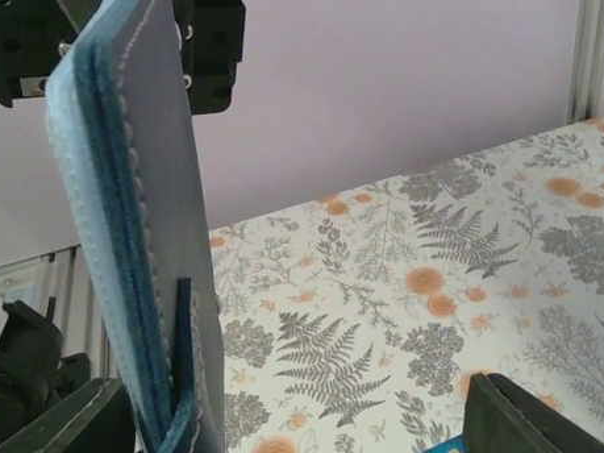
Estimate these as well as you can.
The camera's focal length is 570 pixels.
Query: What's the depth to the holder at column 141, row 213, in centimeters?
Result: Somewhere near 6.3 centimeters.
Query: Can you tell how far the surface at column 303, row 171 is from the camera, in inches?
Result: 31.4 inches, roughly.
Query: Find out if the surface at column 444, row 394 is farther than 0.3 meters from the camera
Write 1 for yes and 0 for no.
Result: 1
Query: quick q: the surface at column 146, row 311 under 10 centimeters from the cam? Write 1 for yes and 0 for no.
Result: 1
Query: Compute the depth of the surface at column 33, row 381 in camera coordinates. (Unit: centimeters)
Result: 44.6 centimeters from the camera.
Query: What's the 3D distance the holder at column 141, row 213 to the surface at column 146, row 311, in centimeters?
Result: My estimate is 1.2 centimeters.
